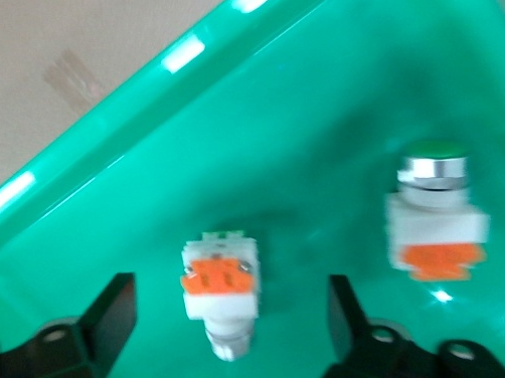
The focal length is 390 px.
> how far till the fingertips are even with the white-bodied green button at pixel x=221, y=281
1 inch
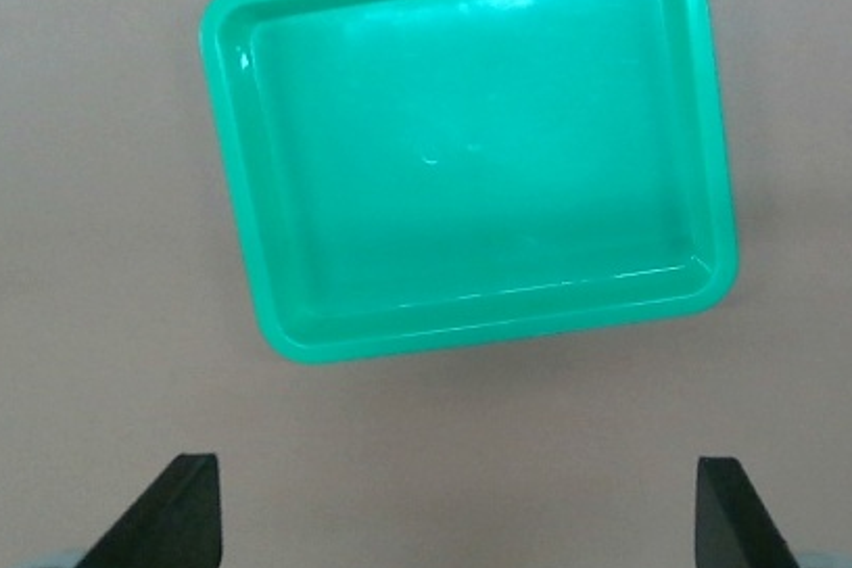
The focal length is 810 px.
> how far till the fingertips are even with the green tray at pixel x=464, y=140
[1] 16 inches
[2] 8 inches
1
